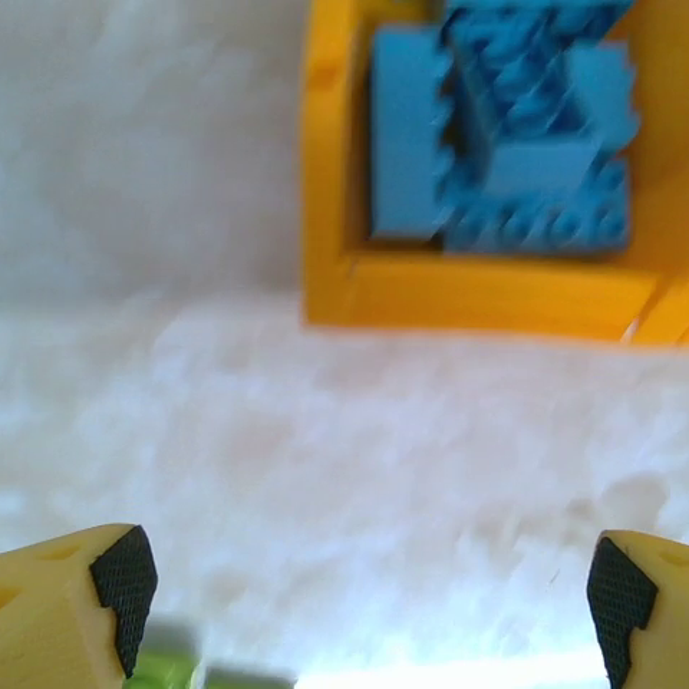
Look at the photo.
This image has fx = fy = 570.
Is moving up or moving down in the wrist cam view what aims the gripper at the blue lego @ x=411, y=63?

up

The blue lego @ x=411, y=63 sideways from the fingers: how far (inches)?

right: 0.5 in

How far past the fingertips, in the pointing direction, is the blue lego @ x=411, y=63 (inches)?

4.9 in

